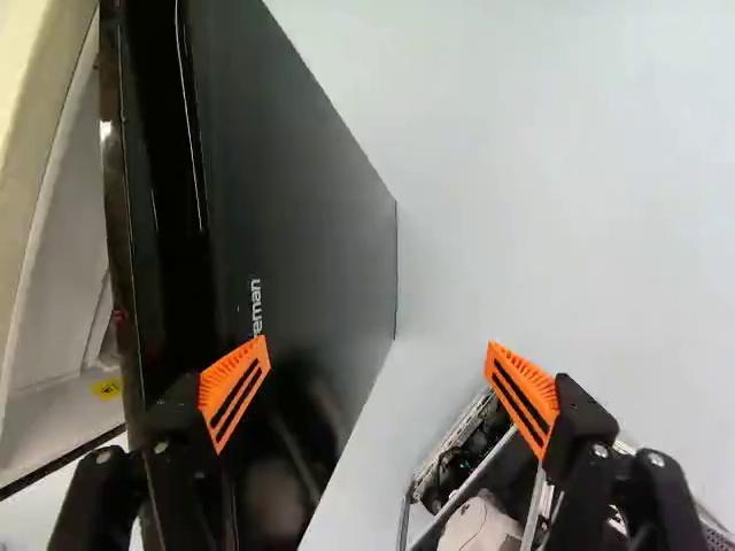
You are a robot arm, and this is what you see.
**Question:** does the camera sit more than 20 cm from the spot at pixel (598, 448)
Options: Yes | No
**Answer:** No

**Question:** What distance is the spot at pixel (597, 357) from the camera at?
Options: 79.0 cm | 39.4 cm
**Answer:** 79.0 cm

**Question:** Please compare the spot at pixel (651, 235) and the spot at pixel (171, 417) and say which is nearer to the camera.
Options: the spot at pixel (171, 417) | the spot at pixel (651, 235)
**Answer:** the spot at pixel (171, 417)

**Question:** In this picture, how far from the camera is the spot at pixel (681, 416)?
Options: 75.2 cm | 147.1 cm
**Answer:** 75.2 cm

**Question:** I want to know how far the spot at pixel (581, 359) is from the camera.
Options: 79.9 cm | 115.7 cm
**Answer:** 79.9 cm

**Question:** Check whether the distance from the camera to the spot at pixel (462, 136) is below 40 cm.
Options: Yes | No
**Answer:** No

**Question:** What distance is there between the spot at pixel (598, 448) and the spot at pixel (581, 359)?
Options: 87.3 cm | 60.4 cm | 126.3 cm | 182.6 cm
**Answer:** 87.3 cm

